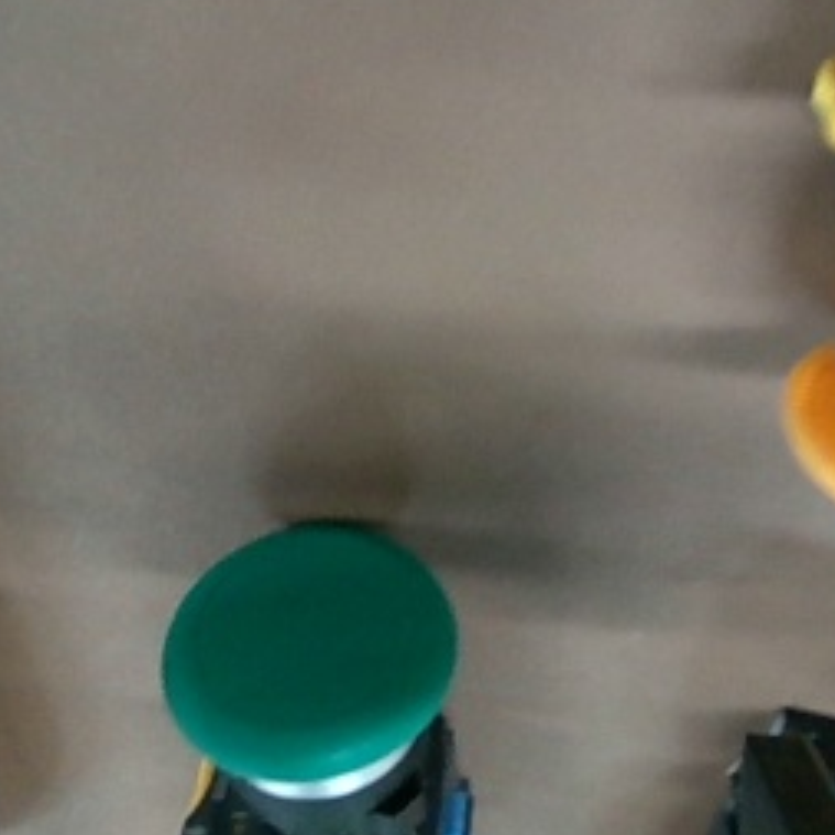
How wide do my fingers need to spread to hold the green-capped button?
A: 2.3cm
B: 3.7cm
B
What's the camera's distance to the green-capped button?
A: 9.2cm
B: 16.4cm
B
